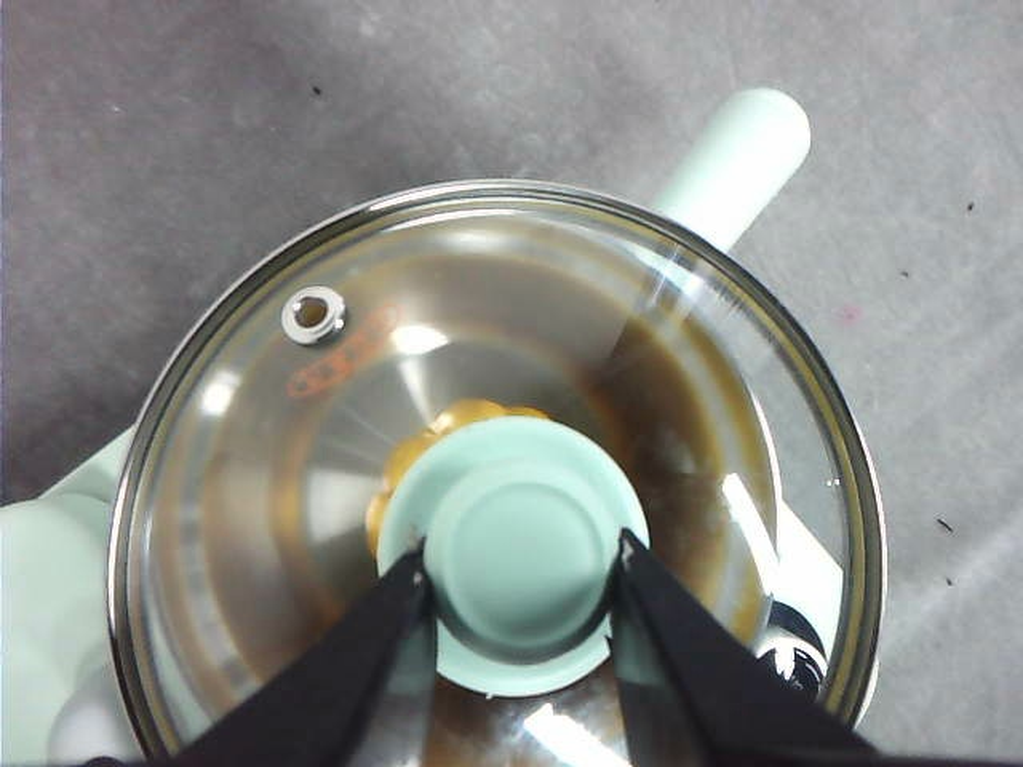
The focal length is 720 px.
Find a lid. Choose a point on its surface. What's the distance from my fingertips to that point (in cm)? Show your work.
Where the fingertips would meet: at (529, 558), depth ≈ 12.3 cm
Lid: at (449, 307), depth ≈ 15.8 cm
Forward = object depth - fingertip depth = 15.8 - 12.3 = 3.5 cm
Right of the fingertips ≈ -1.7 cm
Down from the fingertips ≈ -4.6 cm
Total distance = √(forward² + right² + down²) = √(3.5² + (-1.7)² + (-4.6)²) = 6.0 cm
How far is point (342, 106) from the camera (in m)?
0.335
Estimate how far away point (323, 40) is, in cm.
33.7
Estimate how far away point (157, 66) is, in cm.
32.6
